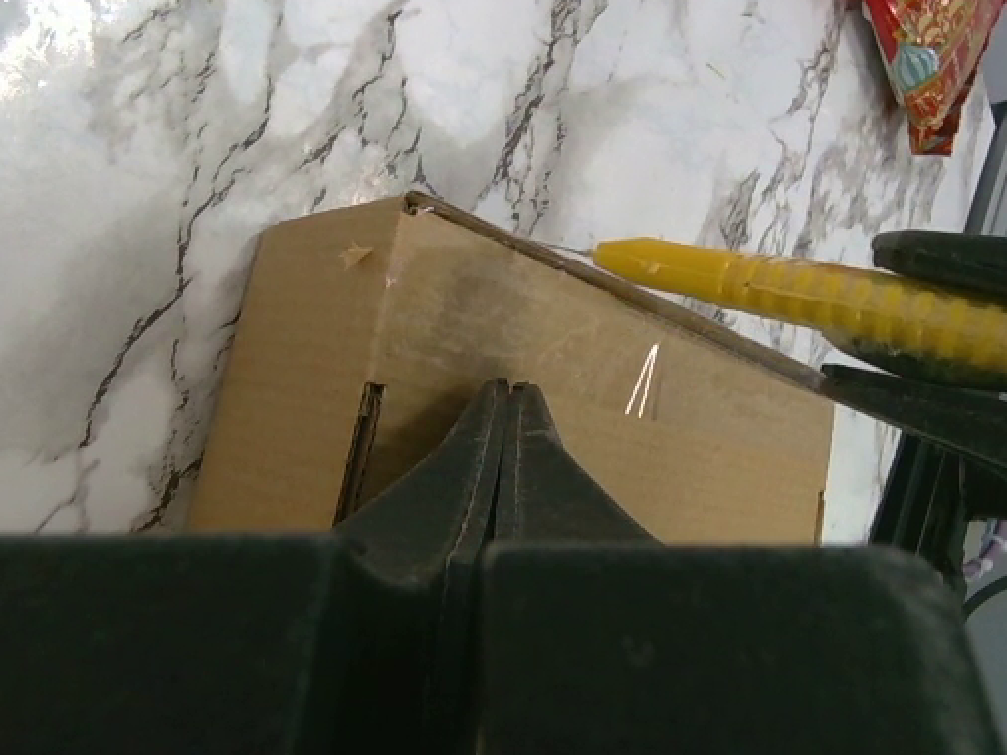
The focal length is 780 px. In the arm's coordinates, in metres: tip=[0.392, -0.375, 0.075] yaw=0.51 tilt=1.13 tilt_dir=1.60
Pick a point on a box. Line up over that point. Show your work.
Box: pixel (385, 307)
Where the gripper would land: (355, 389)
Offset right in the picture ≈ -0.026 m, ignoring height (the point only appears right of the landing spot because of the viewpoint)
Offset up in the picture ≈ 0.017 m
Picture right, in the arm's axes = (cos(yaw), sin(yaw)) = (cos(0.51), sin(0.51)) = (0.873, 0.488)
Picture up, in the arm's axes = (-sin(yaw), cos(yaw)) = (-0.488, 0.873)
Move = offset right * picture right + offset up * picture up = -0.026 * (0.873, 0.488) + 0.017 * (-0.488, 0.873) = (-0.031, 0.002) m
New position = tip + move = (0.392, -0.375) + (-0.031, 0.002) = (0.361, -0.373) m
Length of the move = sqrt((-0.031)^2 + 0.002^2) = 0.031 m
Lined up before moving (within 0.02 m)? 0.031 >= 0.02, so no
